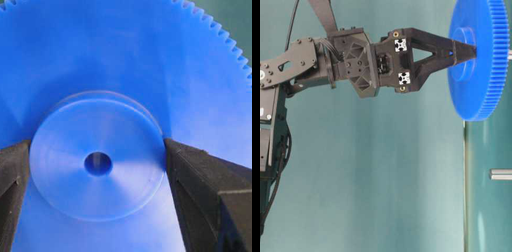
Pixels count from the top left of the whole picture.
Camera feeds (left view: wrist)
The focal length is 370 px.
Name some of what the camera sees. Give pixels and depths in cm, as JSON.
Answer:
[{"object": "big bright-blue toothed plastic gear", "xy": [103, 66], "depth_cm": 16.9}]

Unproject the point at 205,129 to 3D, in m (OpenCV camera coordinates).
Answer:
(0.038, 0.002, 0.182)

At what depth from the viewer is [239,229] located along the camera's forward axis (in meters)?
0.087

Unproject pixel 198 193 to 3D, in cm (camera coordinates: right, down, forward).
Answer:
(2.2, 2.1, 11.6)

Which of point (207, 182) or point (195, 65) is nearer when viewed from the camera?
point (207, 182)

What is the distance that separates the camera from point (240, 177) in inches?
4.24

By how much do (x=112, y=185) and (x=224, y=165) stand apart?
6.3 cm

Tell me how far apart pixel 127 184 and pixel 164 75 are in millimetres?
53

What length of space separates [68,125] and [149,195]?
0.161 feet

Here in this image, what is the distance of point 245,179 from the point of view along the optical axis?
106 mm

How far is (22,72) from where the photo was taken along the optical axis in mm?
167

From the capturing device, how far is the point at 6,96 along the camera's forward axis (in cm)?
17.0

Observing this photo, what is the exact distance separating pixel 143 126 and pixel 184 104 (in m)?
0.029

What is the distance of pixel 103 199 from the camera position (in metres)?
0.170

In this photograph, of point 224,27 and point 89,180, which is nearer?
point 89,180

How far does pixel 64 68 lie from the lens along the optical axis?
168mm

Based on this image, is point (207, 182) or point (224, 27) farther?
point (224, 27)

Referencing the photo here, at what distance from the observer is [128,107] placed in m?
0.157
